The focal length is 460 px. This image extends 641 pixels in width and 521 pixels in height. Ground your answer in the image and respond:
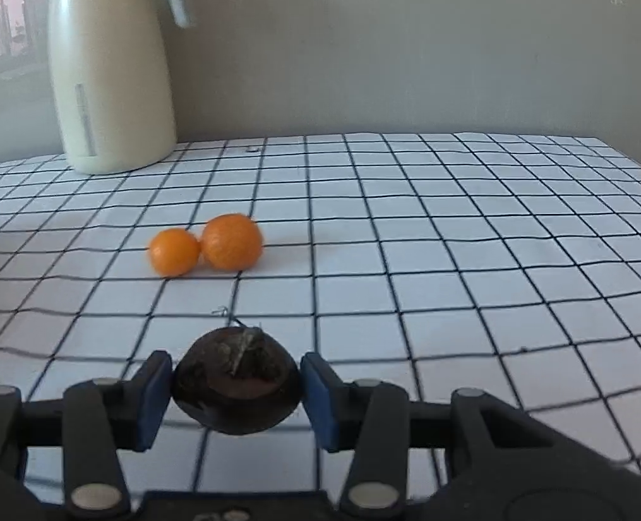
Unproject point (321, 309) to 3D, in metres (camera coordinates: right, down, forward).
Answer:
(0.001, 0.027, 0.265)

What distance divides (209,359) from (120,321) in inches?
5.88

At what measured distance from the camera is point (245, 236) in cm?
28.7

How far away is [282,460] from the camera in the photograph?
176mm

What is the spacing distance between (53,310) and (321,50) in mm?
430

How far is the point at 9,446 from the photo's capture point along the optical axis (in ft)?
0.208

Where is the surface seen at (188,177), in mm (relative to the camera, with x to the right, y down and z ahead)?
(-131, -84, 452)

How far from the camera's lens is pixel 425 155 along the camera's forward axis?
0.498m

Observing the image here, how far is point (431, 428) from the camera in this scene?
92mm

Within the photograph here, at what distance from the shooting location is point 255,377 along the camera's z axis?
125mm

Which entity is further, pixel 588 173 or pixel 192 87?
pixel 192 87

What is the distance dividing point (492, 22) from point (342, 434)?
0.581m

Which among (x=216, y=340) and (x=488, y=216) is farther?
(x=488, y=216)

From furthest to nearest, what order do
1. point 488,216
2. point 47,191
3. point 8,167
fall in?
point 8,167
point 47,191
point 488,216

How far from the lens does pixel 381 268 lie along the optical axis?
0.995 ft

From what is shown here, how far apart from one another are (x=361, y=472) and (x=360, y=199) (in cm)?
34.3

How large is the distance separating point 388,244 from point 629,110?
20.94 inches

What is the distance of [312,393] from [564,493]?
0.073 m

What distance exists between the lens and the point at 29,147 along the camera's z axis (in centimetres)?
55.9

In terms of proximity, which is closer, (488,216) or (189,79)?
(488,216)

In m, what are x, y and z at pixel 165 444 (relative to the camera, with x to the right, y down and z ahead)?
(-0.063, 0.078, 0.180)

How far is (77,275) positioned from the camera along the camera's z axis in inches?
11.59

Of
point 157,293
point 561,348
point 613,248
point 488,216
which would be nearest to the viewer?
point 561,348
